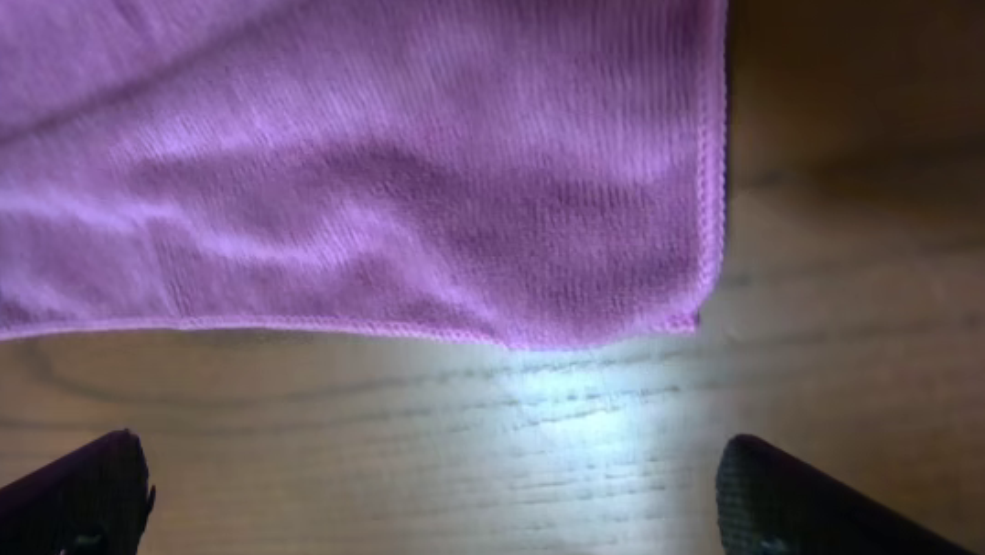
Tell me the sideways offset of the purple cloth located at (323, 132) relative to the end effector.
left: 2.9 cm
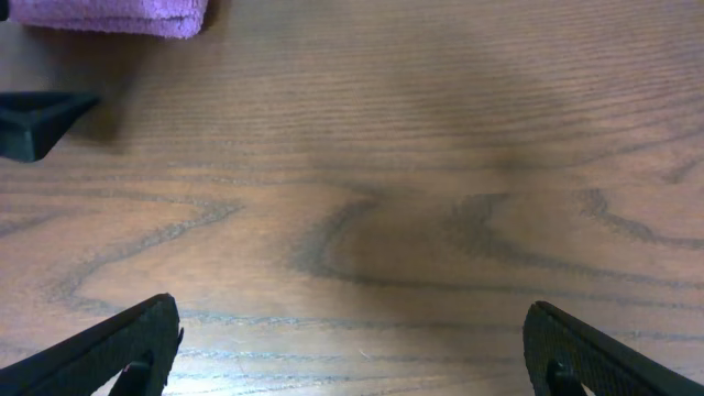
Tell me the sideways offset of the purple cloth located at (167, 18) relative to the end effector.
left: 11.9 cm
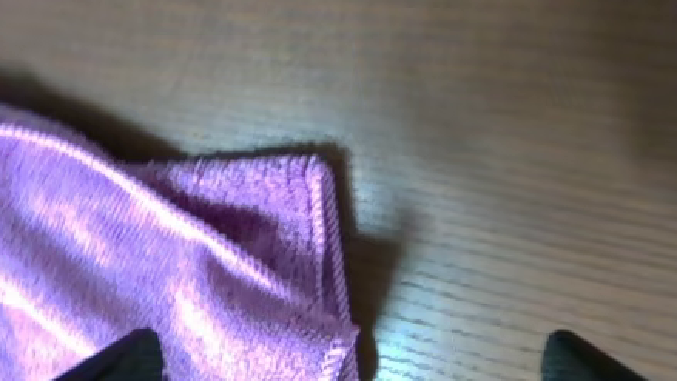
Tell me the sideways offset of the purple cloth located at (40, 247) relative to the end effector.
left: 11.6 cm
